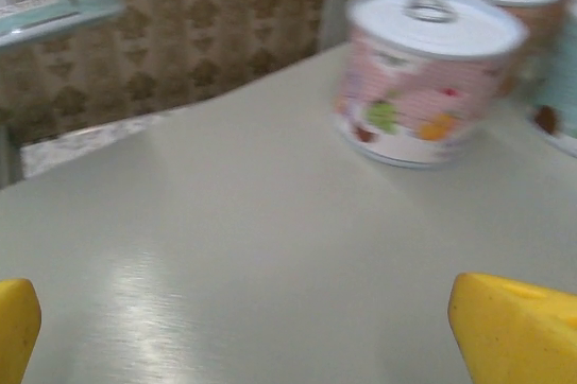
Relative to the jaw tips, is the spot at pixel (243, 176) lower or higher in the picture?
higher
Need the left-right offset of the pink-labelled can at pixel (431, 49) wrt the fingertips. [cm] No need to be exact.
right: 8 centimetres
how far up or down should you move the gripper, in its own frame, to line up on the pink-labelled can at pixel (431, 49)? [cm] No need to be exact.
up: 3 centimetres
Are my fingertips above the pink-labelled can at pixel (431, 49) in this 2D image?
no
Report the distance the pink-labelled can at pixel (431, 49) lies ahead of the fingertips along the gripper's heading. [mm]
99 millimetres
